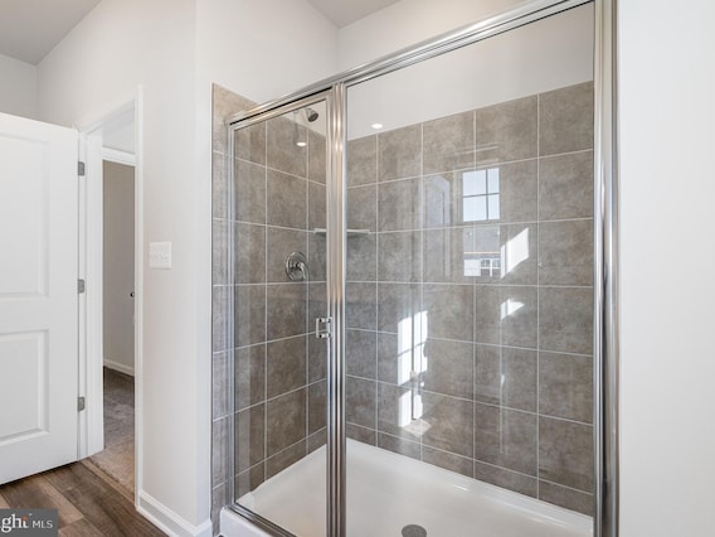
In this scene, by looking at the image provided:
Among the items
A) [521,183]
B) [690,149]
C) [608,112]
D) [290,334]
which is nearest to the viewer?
[690,149]

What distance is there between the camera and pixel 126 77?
1988 millimetres

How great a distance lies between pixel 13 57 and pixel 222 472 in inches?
128

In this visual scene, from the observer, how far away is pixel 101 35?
2.18 meters

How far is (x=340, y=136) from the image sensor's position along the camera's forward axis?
56.2 inches

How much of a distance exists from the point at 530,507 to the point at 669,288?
123cm

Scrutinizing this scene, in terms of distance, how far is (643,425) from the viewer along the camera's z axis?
689 millimetres

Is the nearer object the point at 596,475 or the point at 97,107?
the point at 596,475

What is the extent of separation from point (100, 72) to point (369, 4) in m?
1.61

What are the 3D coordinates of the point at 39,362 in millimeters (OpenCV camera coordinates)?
(-1812, 536, 2203)

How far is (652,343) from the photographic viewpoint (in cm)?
69

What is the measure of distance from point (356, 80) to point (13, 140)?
80.1 inches

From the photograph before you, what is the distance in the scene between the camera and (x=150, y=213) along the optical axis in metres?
1.83

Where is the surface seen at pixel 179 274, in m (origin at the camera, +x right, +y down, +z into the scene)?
(-0.79, 0.03, 1.68)

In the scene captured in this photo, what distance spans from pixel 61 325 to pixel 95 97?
1343 millimetres

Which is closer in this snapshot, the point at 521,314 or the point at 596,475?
the point at 596,475

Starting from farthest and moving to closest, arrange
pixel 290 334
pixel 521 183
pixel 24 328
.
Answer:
pixel 24 328 → pixel 290 334 → pixel 521 183

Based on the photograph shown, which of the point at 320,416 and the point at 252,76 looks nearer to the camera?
the point at 320,416

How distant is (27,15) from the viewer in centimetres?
233

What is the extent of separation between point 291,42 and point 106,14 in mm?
1054

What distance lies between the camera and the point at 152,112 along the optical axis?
1.82 m

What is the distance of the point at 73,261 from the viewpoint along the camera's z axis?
7.56 feet

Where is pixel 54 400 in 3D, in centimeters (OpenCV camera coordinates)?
(-177, 77, 225)
